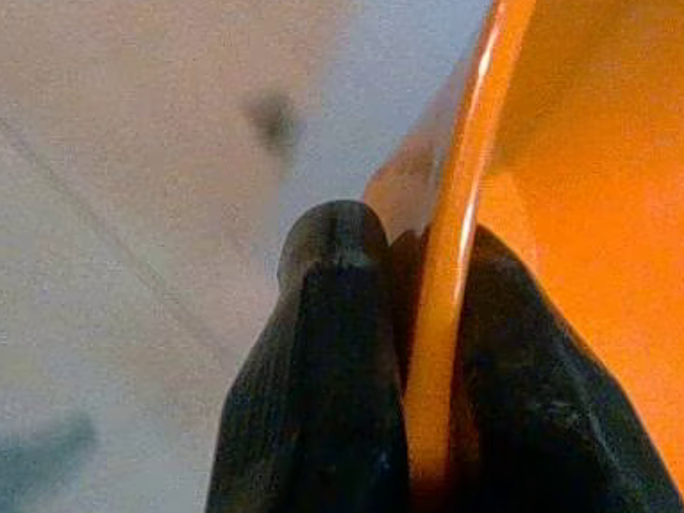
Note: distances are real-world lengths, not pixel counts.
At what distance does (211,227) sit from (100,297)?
0.551ft

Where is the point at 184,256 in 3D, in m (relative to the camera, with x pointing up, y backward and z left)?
(0.001, -0.896, 0.194)

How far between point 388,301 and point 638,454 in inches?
1.00

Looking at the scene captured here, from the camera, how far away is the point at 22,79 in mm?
951

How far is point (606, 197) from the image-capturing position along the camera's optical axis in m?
0.176

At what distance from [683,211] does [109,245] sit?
30.53 inches

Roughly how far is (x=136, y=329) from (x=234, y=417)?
2.612 feet

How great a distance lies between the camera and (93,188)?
902 mm

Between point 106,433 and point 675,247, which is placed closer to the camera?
point 675,247

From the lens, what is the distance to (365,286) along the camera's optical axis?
71 millimetres

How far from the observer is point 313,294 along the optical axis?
7.0 cm

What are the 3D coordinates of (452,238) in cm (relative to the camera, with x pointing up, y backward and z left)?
(0.2, -7.0, -1.1)

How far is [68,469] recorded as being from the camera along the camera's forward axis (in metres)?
0.720

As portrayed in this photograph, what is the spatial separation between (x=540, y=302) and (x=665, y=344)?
0.131 metres

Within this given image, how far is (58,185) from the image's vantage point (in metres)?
0.888

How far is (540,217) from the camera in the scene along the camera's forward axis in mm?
171

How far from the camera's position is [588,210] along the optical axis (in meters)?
0.175

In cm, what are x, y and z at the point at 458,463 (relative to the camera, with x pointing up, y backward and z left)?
(-1.8, -6.7, -1.0)
